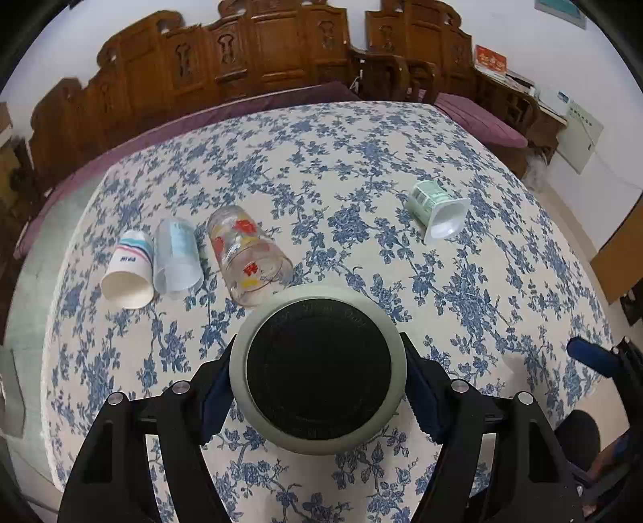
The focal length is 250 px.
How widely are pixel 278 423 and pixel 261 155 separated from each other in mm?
436

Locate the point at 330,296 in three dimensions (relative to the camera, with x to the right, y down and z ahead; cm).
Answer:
(0.3, 0.9, 9.4)

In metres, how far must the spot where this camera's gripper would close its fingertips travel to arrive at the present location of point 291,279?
0.141

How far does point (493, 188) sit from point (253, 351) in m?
0.477

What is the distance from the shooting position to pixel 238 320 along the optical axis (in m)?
0.240

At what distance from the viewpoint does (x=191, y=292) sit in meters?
0.258

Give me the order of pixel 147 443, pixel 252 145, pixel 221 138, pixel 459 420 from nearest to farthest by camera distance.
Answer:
pixel 459 420
pixel 147 443
pixel 252 145
pixel 221 138

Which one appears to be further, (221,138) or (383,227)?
(221,138)

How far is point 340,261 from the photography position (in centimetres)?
27.6

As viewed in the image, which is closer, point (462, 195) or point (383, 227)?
point (383, 227)

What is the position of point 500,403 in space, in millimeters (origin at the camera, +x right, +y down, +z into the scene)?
(64, 47, 62)

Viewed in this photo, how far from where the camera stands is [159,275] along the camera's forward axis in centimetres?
23.9

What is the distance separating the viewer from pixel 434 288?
0.834 feet

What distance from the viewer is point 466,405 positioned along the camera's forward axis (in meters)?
0.063

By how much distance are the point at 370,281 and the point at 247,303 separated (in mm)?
131

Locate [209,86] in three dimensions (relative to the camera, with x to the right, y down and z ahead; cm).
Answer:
(-54.1, -90.5, 85.1)

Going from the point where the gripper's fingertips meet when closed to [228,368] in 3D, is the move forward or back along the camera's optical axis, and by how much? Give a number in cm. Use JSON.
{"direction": "back", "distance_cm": 4.1}

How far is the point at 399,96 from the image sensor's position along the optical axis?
61.8cm

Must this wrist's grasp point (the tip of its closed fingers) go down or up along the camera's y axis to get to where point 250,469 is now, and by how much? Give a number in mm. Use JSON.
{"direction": "down", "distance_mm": 139}

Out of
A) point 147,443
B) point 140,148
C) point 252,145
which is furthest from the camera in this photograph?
point 140,148

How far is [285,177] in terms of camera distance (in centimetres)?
36.0

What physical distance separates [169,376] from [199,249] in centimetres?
16.4

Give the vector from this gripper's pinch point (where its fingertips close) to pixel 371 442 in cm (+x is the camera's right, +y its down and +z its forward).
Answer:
(4.4, 11.2, 4.5)

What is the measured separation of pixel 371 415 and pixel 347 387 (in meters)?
0.014

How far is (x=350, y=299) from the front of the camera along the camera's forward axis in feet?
0.306

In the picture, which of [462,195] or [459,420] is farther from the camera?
[462,195]

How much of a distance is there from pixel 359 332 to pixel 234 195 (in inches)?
12.65
